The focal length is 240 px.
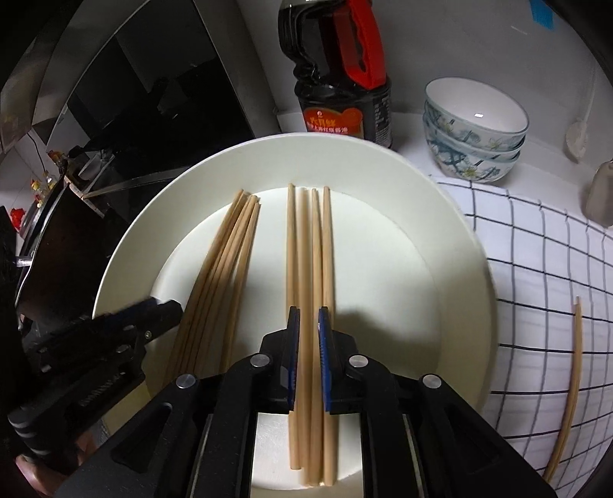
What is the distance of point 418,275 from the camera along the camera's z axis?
0.522 ft

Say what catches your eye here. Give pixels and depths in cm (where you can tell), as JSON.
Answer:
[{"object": "checked cloth", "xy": [536, 268]}, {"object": "dark soy sauce bottle", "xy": [345, 77], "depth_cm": 16.6}, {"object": "white plate", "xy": [452, 238], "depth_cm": 12.0}]

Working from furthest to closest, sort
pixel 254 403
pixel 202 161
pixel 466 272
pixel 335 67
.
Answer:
pixel 202 161 → pixel 335 67 → pixel 466 272 → pixel 254 403

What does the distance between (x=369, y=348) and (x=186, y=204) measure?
0.21 meters

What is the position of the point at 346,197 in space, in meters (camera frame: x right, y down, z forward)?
(0.035, -0.058, 0.207)

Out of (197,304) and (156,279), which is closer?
(197,304)

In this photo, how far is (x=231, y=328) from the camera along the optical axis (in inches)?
6.64

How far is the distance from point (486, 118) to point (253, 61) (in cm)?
28.9

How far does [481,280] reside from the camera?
9.5cm

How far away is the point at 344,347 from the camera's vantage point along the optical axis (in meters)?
0.09

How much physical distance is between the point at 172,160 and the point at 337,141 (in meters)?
0.33

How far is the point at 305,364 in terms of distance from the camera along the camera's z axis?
0.476 ft

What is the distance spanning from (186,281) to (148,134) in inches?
11.79

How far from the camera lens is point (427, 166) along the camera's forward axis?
24.1 cm

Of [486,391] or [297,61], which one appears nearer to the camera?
[486,391]

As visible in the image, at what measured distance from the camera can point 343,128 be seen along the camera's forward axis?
0.655ft

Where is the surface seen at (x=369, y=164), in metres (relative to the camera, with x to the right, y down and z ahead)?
(0.047, -0.075, 0.166)

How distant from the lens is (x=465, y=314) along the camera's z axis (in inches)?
4.17
